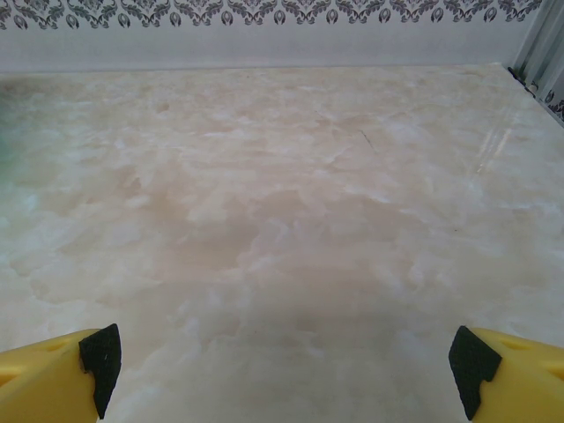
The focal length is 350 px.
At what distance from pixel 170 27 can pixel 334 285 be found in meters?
0.359

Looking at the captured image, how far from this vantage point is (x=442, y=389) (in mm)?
164

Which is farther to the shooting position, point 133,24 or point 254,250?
point 133,24

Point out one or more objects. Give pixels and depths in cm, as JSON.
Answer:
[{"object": "patterned wall", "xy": [282, 14], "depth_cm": 38.6}]

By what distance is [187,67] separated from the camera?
42.9 cm

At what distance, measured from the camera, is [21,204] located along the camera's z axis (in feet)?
0.830

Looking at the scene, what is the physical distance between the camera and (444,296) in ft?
0.647

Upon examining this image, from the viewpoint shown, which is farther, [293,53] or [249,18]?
[293,53]

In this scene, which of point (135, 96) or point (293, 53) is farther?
point (293, 53)

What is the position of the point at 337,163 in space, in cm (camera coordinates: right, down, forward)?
(4.4, -4.2, 28.0)

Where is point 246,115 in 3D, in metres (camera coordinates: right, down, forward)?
(-0.034, -0.096, 0.331)

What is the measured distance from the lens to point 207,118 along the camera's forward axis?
0.328m

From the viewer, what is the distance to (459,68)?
39.4 centimetres

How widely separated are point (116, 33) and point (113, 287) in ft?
1.097

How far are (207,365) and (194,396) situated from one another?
1.5 cm

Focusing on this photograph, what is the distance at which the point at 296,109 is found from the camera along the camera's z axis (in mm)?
336

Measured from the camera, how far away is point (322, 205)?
24.8 centimetres

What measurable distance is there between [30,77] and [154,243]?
0.315 metres
